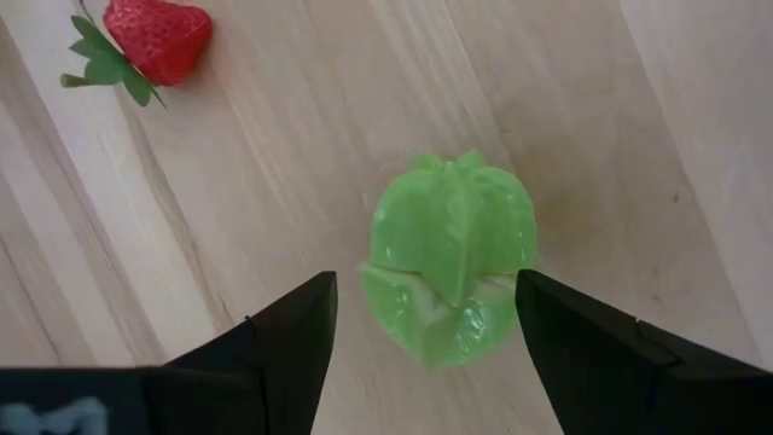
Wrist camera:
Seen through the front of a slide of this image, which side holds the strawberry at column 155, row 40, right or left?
left

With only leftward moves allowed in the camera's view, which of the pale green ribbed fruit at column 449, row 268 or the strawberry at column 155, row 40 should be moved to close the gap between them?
the pale green ribbed fruit

